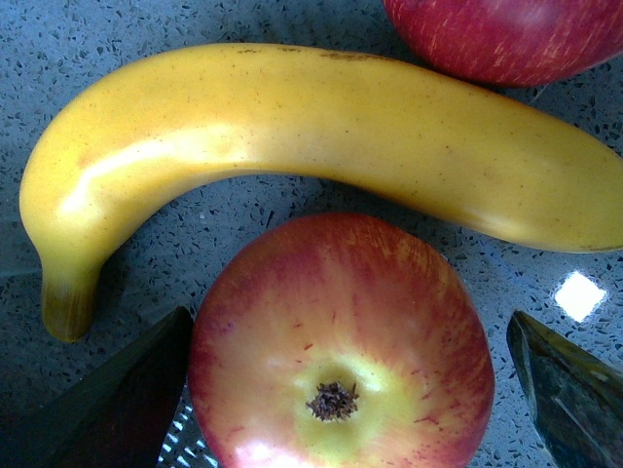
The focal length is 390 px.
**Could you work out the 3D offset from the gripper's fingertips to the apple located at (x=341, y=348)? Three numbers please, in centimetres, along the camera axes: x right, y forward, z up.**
(-0.3, -3.0, 0.1)

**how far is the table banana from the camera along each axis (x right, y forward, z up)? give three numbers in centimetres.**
(-3.5, 10.1, 3.1)

